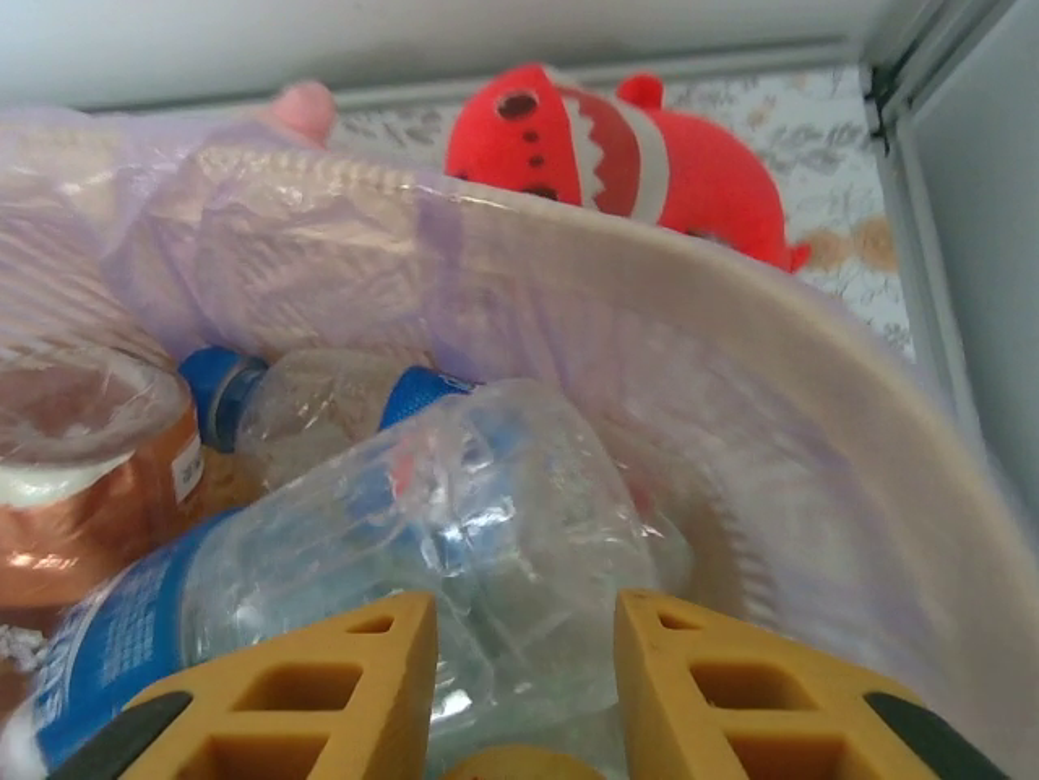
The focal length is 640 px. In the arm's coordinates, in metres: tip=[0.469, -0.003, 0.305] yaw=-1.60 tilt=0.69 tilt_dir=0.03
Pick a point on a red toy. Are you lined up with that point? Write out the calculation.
Red toy: at (633, 155)
Spot straight below the gripper: (531, 604)
Error right in the picture: about 0.050 m
Error up in the picture: about 0.214 m
Picture right, in the arm's axes = (cos(yaw), sin(yaw)) = (cos(-1.60), sin(-1.60)) = (-0.029, -1.000)
Picture up, in the arm's axes = (-sin(yaw), cos(yaw)) = (1.000, -0.029)
Move = error right * picture right + error up * picture up = 0.050 * (-0.029, -1.000) + 0.214 * (1.000, -0.029) = (0.213, -0.056) m
Goal = tip + move = (0.469, -0.003) + (0.213, -0.056) = (0.682, -0.059) m
Distance to move = sqrt(0.213^2 + (-0.056)^2) = 0.220 m
Lined up (within 0.02 m)? 0.220 >= 0.02, so no
